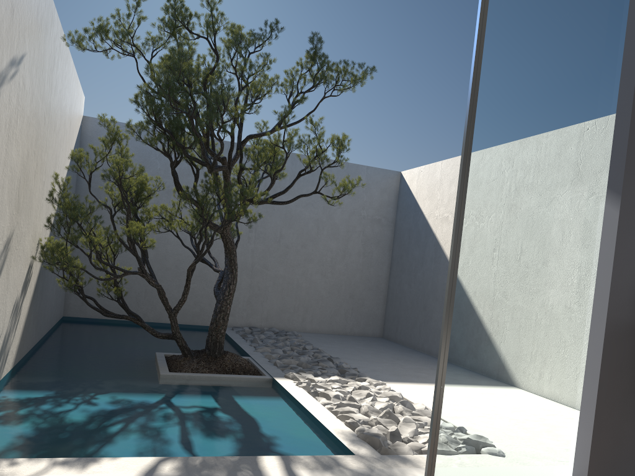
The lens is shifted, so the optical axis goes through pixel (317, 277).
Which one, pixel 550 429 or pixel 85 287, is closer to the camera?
pixel 550 429

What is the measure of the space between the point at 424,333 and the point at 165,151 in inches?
179

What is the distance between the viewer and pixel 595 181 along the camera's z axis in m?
2.94

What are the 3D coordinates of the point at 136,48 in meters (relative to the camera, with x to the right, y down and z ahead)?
(-1.41, -1.79, 4.28)

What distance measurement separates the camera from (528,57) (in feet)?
9.05

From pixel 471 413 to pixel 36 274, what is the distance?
4.13 metres

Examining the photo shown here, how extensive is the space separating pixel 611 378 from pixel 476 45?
185cm

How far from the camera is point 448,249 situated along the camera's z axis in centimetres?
746

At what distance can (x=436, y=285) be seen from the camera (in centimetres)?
766

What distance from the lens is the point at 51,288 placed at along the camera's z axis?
6.08m

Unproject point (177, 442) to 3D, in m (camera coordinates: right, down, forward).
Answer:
(-0.82, 0.97, 3.21)

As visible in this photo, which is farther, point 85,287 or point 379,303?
point 379,303

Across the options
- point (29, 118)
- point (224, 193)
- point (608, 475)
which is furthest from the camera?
point (224, 193)

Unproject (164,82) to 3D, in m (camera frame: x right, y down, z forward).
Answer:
(-1.05, -1.34, 3.77)

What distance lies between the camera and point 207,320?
26.7 feet

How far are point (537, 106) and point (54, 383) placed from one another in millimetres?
3832

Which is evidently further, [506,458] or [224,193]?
[224,193]

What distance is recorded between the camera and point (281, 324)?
852cm

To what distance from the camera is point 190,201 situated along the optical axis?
4.62 m

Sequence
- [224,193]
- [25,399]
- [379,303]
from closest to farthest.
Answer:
[25,399]
[224,193]
[379,303]

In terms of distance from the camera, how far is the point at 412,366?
21.4 ft

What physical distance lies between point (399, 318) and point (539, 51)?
6.07m

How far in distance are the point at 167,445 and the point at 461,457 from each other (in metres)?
1.63
